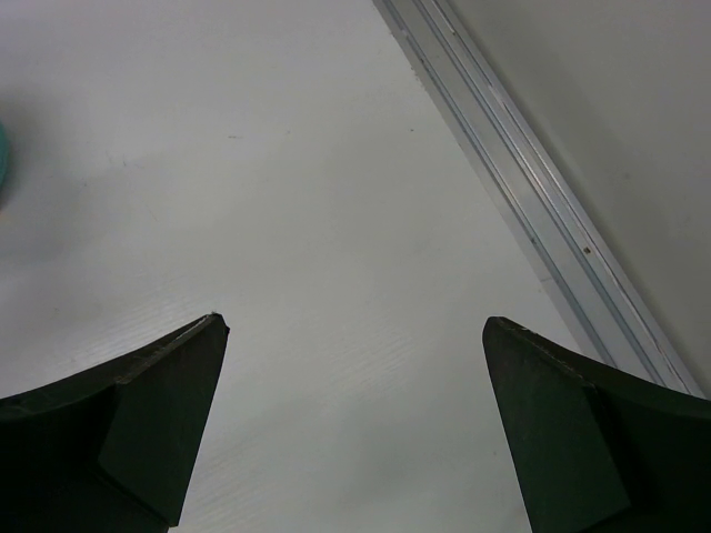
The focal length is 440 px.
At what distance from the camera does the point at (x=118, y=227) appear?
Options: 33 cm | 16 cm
33 cm

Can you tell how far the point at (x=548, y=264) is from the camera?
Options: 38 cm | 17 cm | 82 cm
38 cm

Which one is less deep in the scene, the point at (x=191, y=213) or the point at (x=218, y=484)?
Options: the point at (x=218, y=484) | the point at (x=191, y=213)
the point at (x=218, y=484)

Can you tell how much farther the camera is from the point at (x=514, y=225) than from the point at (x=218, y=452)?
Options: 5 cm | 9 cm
9 cm

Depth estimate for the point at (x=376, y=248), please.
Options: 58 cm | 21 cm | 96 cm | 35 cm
35 cm

